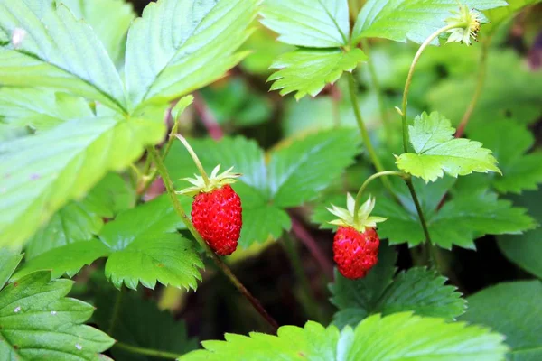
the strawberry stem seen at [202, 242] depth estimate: 17.9 centimetres
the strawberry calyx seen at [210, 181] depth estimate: 17.9 centimetres
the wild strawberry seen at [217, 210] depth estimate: 17.4 centimetres
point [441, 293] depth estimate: 19.1 centimetres
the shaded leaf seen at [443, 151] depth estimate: 17.7 centimetres
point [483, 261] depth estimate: 26.0 centimetres
